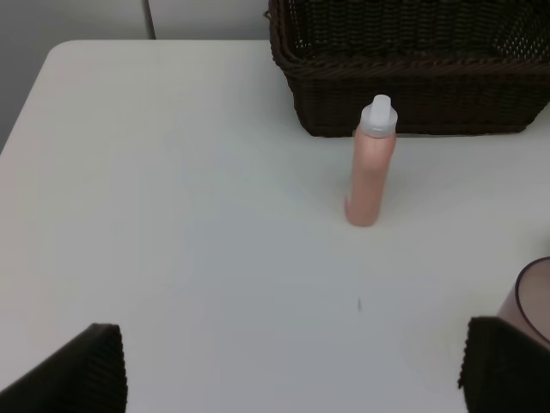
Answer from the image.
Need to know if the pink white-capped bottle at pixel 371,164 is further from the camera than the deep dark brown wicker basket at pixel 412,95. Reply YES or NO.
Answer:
NO
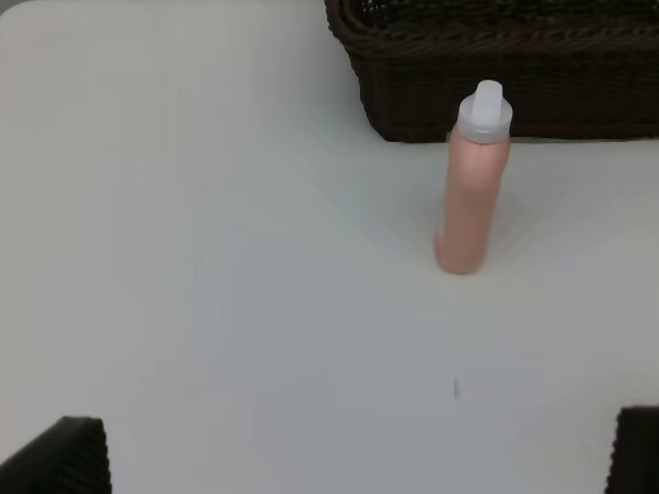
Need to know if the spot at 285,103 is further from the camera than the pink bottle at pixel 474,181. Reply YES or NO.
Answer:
YES
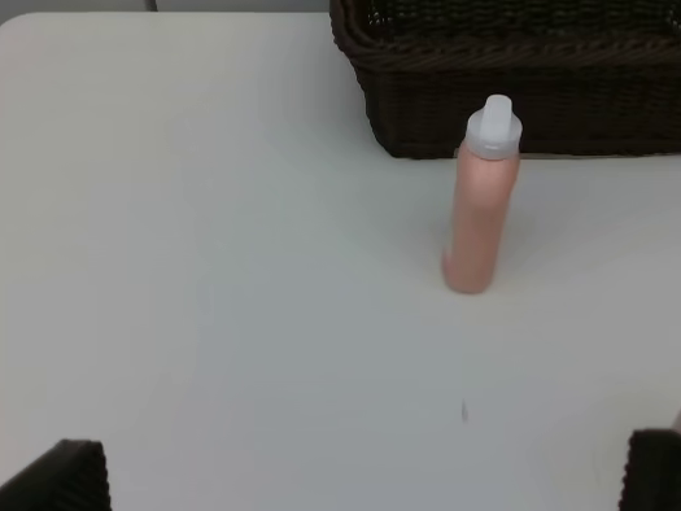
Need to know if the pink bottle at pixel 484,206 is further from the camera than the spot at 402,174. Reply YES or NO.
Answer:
NO
